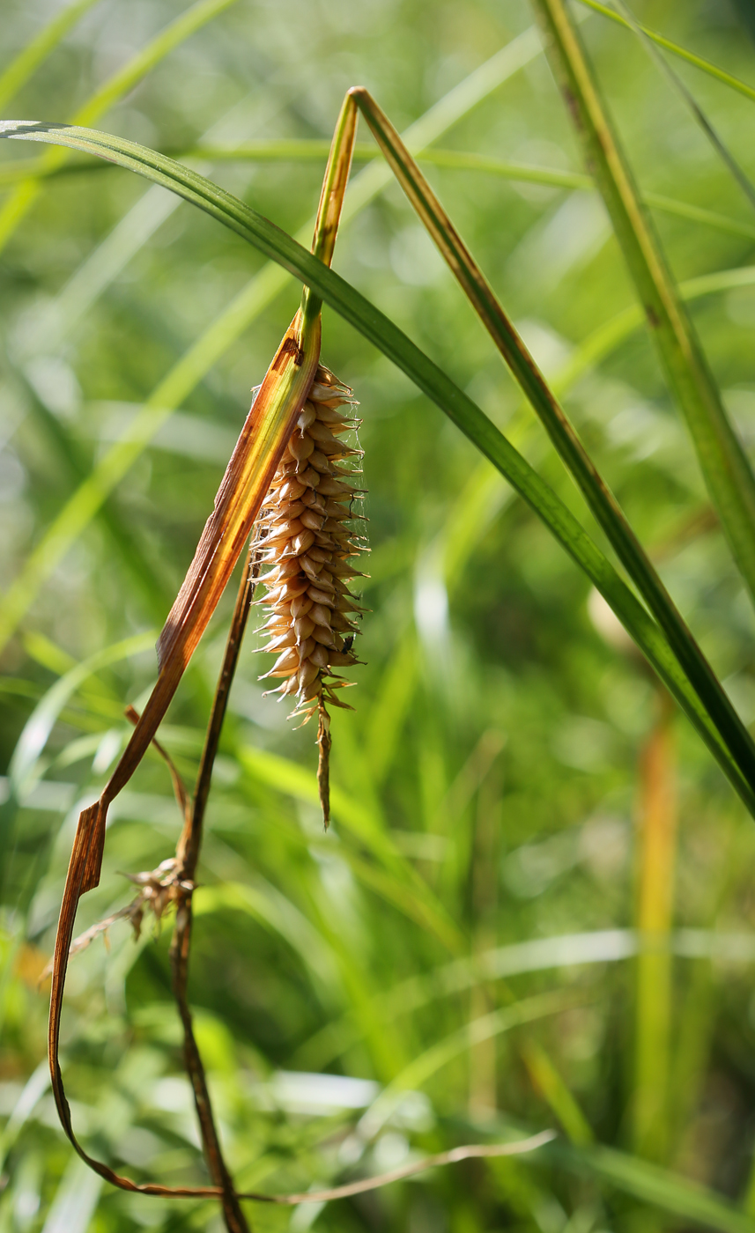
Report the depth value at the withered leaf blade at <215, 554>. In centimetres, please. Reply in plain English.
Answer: The withered leaf blade at <215, 554> is at a depth of 12.0 cm.
